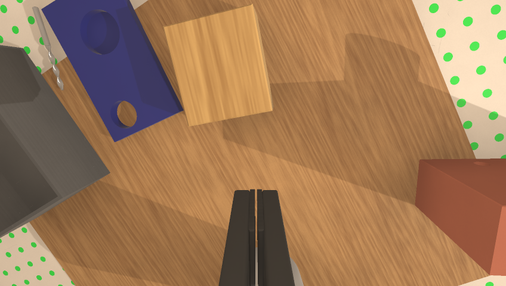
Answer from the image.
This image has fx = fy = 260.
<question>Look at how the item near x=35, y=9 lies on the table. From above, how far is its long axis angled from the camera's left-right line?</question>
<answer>79°</answer>
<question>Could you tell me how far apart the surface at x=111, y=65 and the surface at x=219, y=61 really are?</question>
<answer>93mm</answer>
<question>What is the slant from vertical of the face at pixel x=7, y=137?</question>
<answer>90°</answer>
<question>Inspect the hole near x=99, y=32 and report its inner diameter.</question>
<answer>32mm</answer>
